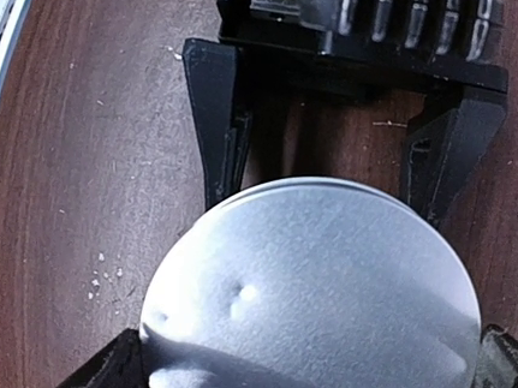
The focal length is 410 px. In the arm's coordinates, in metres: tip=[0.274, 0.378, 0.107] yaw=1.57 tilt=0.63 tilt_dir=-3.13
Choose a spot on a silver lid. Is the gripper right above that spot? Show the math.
Silver lid: pixel (311, 305)
Spot straight below the gripper: (311, 355)
Error right in the image ~ 0.001 m
Error up in the image ~ 0.015 m
Image right, in the arm's axes = (cos(yaw), sin(yaw)) = (cos(1.57), sin(1.57)) = (0.001, 1.000)
Image up, in the arm's axes = (-sin(yaw), cos(yaw)) = (-1.000, 0.001)
Move = error right * image right + error up * image up = 0.001 * (0.001, 1.000) + 0.015 * (-1.000, 0.001) = (-0.015, 0.001) m
New position = tip + move = (0.274, 0.378) + (-0.015, 0.001) = (0.259, 0.379) m
Distance to move = sqrt((-0.015)**2 + 0.001**2) = 0.015 m
Lined up (within 0.02 m)? 0.015 < 0.02, so yes
